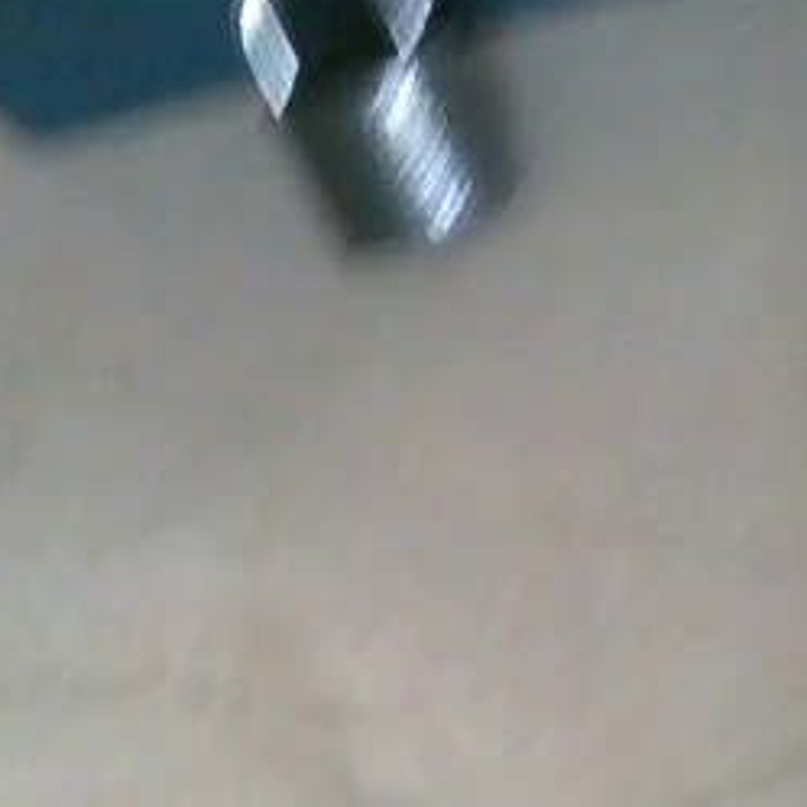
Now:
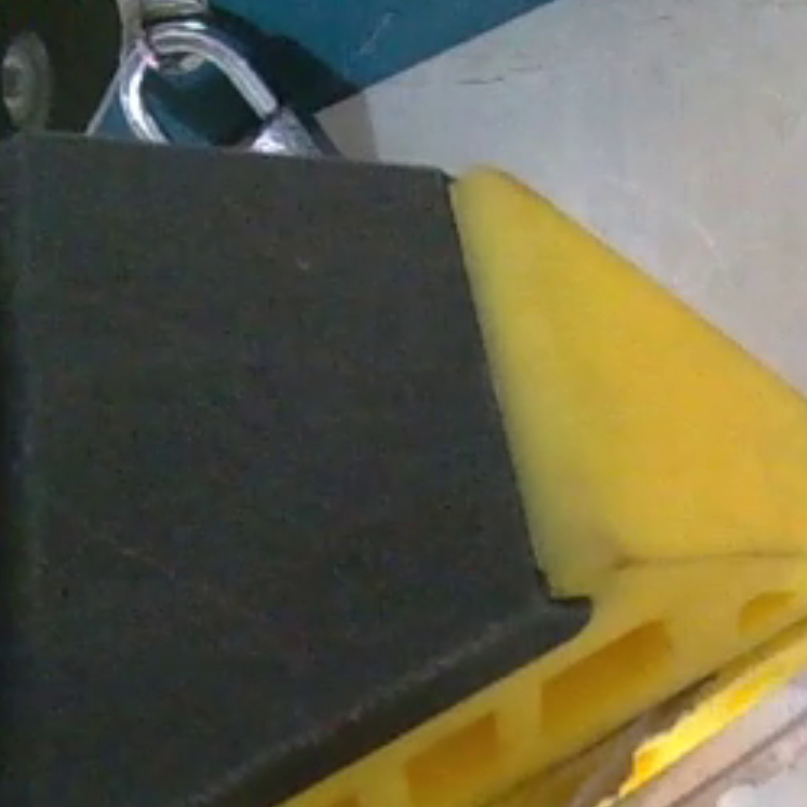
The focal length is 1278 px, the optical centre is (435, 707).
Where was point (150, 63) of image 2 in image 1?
out of view
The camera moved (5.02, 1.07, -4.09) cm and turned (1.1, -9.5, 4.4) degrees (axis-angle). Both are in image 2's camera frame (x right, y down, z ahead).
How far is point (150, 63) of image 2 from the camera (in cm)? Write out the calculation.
Match in image 1: out of view, so can't triangulate
Depth by eye ≈ 22.3 cm
